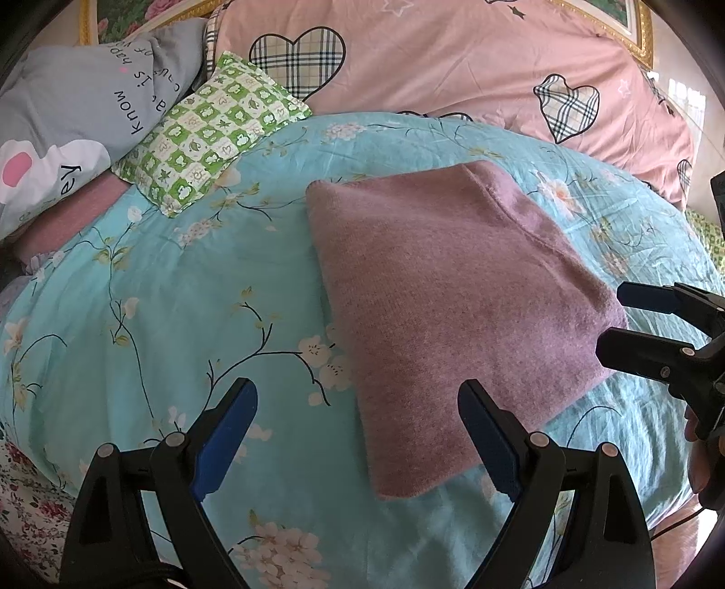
Q1. The spot at pixel (443, 163) or the spot at pixel (306, 382), farther from camera? Answer in a sentence.
A1. Out of the spot at pixel (443, 163) and the spot at pixel (306, 382), the one further from the camera is the spot at pixel (443, 163).

Q2. Give me the direct distance from the spot at pixel (306, 382) to the spot at pixel (577, 378). [millimetres] Answer in a sentence.
A2. The estimated distance from the spot at pixel (577, 378) to the spot at pixel (306, 382) is 185 mm.

Q3. Looking at this photo, is the spot at pixel (434, 231) or the spot at pixel (184, 252) farther from where the picture was taken? Answer in a sentence.
A3. Comparing the spot at pixel (184, 252) and the spot at pixel (434, 231), the more distant object is the spot at pixel (184, 252).

Q4. Which of the spot at pixel (385, 129) or the spot at pixel (548, 309) is the shorter distance from the camera? Answer in a sentence.
A4. Of the spot at pixel (385, 129) and the spot at pixel (548, 309), the lower depth value goes to the spot at pixel (548, 309).

Q5. How far do you reckon the spot at pixel (443, 163) is from the spot at pixel (385, 129)? [millimetres] Answer in a sentence.
A5. A string stretched from the spot at pixel (443, 163) to the spot at pixel (385, 129) would measure 129 mm.

Q6. At what distance from the camera does the spot at pixel (577, 378) appear? [millimetres] Answer in a sentence.
A6. The picture puts the spot at pixel (577, 378) at a depth of 138 mm.

Q7. how far between the spot at pixel (548, 309) and the spot at pixel (184, 252)
[millimetres] Answer in a sentence.
A7. Taking depth into account, the spot at pixel (548, 309) and the spot at pixel (184, 252) are 353 mm apart.

